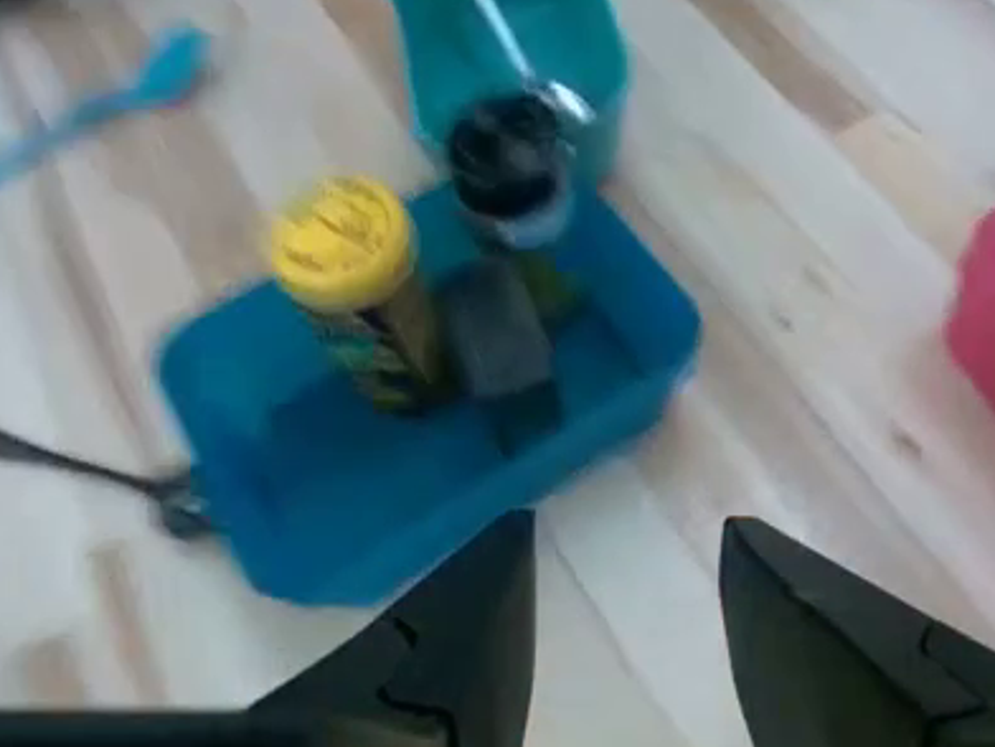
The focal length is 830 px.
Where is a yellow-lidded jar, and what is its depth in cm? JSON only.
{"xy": [343, 229], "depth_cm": 27.9}
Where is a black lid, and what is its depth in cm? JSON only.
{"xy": [508, 148], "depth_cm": 29.4}
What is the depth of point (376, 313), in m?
0.288
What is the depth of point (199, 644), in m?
0.339
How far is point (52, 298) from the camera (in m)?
0.420
